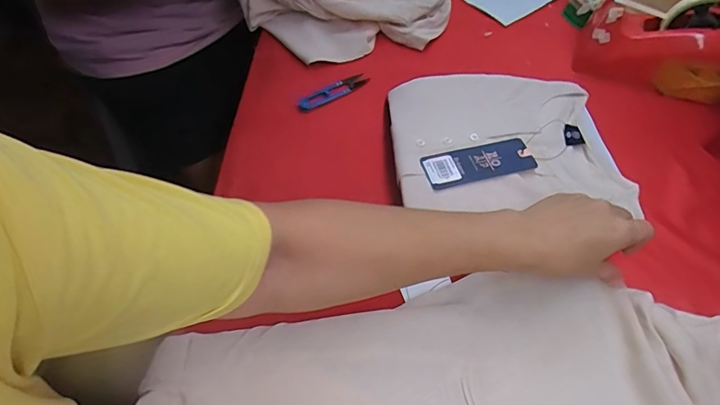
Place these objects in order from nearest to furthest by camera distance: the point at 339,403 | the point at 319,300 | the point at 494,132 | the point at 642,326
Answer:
the point at 319,300
the point at 339,403
the point at 642,326
the point at 494,132

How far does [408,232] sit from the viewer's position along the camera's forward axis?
1.069 feet

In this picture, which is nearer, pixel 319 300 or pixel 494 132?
pixel 319 300

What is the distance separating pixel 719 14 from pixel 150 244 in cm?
68.0

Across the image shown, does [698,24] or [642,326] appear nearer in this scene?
[642,326]

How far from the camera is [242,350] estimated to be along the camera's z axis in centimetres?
38.6

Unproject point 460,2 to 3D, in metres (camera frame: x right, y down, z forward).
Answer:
(0.148, -0.295, 0.664)

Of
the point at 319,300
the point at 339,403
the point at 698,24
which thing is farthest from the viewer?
the point at 698,24

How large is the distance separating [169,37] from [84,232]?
0.64 m

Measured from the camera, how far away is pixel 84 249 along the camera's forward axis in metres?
0.19

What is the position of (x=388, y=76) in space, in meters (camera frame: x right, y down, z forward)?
(0.037, -0.166, 0.596)

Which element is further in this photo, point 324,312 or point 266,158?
point 266,158

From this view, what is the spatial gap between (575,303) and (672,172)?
0.802 feet

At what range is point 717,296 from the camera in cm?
45.2

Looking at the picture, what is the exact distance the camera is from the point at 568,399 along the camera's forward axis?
1.275 ft

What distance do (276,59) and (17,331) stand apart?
483mm

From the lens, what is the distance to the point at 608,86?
2.003 feet

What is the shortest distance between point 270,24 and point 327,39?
0.299 ft

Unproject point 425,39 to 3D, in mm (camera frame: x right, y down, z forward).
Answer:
(92, -229, 630)

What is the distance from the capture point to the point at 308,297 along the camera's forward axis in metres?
0.32

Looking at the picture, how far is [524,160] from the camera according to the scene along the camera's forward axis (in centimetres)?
48.4

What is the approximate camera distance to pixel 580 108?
55.5 cm

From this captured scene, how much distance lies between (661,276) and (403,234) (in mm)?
310
